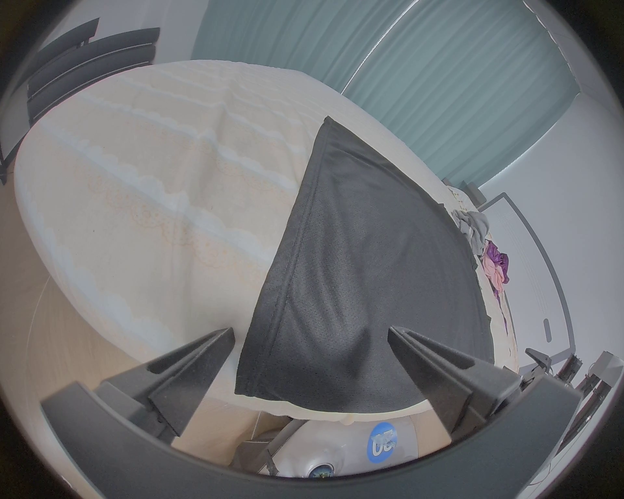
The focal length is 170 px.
what depth is the surface at 325,366 at
9.1 cm
From this vantage point, how far off is the surface at 163,296?
7.1 cm
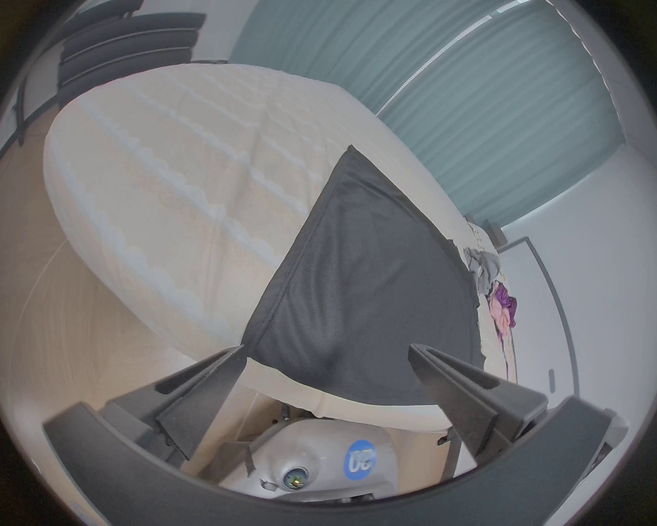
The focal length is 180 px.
what depth is the surface at 265,322 at
13.3 cm
From this vantage point, how far off is the surface at 232,196?
15.9 cm
